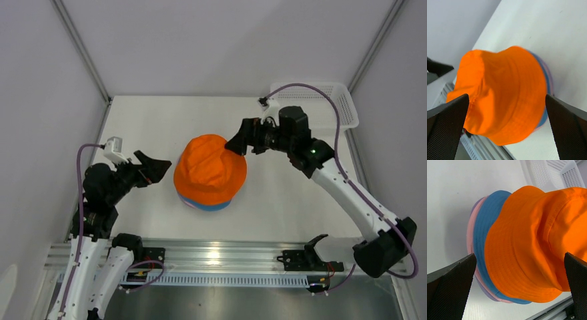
Should the hand be moved left or right to match up with the lavender hat at pixel (488, 293)?

left

Is the pink hat at pixel (470, 233) at a distance of less than 34 centimeters from the tips of the gripper fingers?

yes

How far forward must the end effector still travel before its fingertips draw even with the lavender hat at pixel (488, 293)? Answer in centimeters.

approx. 1.5 centimeters

